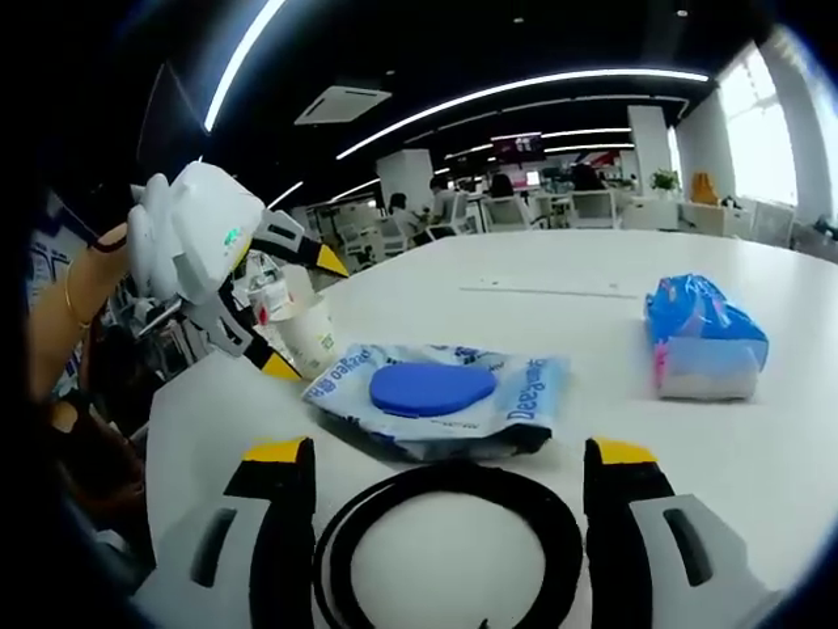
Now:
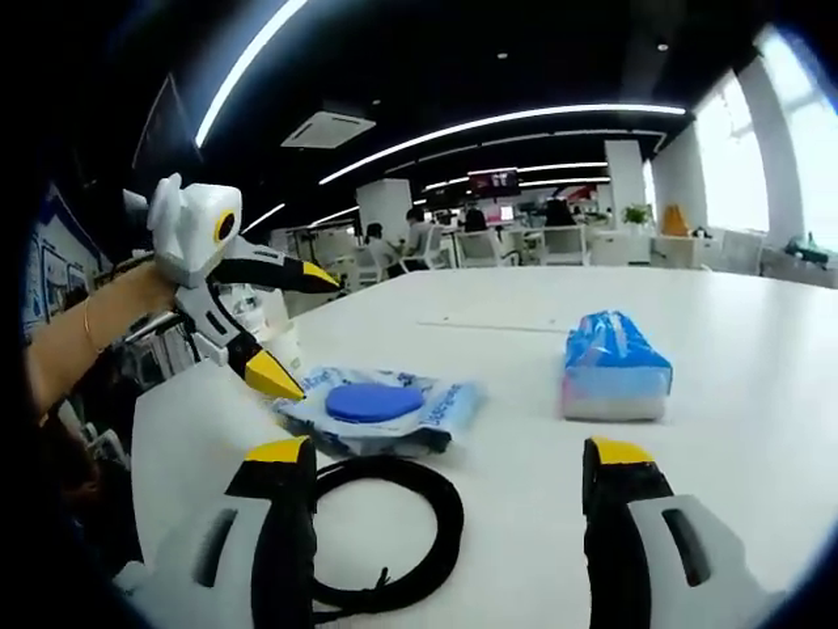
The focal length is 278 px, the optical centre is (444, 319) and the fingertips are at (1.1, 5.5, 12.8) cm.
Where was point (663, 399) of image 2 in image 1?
[756, 376]
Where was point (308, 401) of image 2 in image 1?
[346, 389]
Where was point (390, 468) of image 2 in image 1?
[470, 477]
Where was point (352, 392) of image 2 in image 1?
[403, 375]
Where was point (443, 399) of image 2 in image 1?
[524, 380]
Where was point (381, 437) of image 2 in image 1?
[458, 438]
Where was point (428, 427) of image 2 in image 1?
[522, 423]
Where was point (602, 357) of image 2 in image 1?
[705, 327]
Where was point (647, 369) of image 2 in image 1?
[747, 343]
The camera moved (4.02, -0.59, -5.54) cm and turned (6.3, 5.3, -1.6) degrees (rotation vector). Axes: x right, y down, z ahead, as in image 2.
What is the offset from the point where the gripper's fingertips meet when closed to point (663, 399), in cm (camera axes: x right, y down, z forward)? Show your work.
In image 1: (756, 376)
Lens distortion: too large to triangulate
Depth by eye ≈ 17.6 cm
Right of the camera ≈ 18.7 cm
Down from the camera ≈ 6.8 cm
From the fingertips = (right, down, depth) - fingertips = (18.7, 6.8, 17.6) - (1.1, 5.5, 12.8) = (17.6, 1.3, 4.8) cm
Would the fingertips close on that exact spot? no
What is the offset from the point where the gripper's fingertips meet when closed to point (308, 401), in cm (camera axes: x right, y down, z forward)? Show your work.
In image 1: (346, 389)
Lens distortion: too large to triangulate
Depth by eye ≈ 27.0 cm
Right of the camera ≈ -15.0 cm
Down from the camera ≈ 9.0 cm
From the fingertips = (right, down, depth) - fingertips = (-15.0, 9.0, 27.0) - (1.1, 5.5, 12.8) = (-16.1, 3.5, 14.2) cm
Would the fingertips close on that exact spot? no
